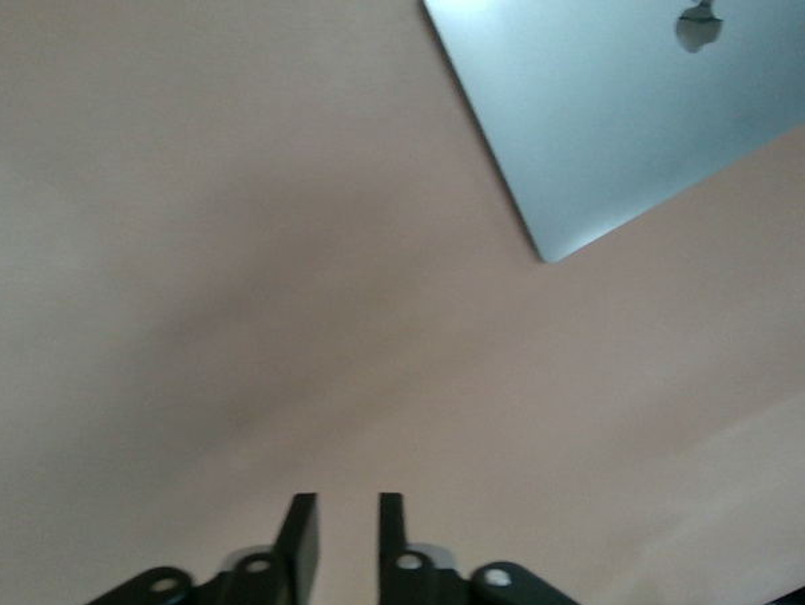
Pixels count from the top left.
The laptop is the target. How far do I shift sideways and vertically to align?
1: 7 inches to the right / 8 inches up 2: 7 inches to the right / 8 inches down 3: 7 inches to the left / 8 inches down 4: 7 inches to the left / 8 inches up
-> 1
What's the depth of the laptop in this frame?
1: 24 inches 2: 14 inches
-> 2
